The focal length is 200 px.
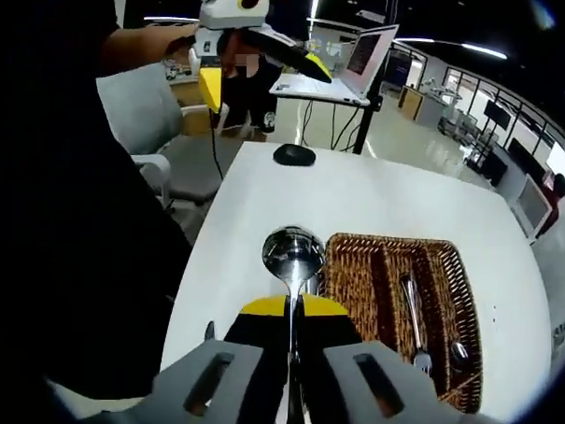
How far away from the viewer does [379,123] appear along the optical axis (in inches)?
126.27

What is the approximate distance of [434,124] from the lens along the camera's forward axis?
351.6cm

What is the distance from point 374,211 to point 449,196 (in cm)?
32.2

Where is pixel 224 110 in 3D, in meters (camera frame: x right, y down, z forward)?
(-0.317, -0.541, 0.927)

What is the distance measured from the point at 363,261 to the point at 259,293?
0.166 meters

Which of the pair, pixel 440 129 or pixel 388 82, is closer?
pixel 440 129

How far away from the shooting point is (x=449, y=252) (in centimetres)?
25.8

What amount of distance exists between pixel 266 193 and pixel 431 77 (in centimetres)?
673.7

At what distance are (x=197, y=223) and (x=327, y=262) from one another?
1114mm

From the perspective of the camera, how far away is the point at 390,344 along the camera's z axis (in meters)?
0.171

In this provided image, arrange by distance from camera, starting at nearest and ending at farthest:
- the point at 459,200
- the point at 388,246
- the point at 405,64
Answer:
the point at 388,246 → the point at 459,200 → the point at 405,64

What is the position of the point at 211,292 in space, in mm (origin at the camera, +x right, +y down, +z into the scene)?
(-98, 111, 242)

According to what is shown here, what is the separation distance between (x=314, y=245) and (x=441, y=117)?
593.1cm

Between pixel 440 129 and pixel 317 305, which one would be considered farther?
pixel 440 129

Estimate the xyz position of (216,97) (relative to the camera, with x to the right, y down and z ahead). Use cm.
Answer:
(-5.4, -9.0, 13.1)

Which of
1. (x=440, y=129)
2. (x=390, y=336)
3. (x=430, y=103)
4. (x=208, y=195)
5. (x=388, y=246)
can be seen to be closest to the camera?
(x=390, y=336)

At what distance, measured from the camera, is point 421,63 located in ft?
11.570

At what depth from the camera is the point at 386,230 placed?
0.335 m

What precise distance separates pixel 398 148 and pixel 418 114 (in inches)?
86.54

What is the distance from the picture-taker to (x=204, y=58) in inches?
5.21

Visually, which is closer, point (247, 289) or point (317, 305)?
point (317, 305)

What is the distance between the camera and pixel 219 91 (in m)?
0.133

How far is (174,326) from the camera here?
7.90 inches
